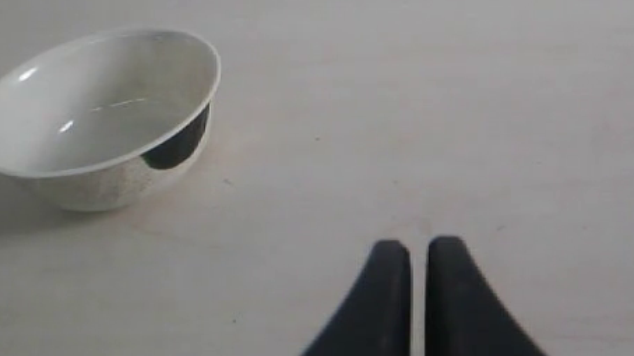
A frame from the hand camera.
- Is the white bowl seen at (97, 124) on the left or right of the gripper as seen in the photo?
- Left.
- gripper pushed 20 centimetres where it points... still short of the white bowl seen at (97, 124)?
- Yes.
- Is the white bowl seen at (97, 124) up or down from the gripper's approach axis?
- Down.
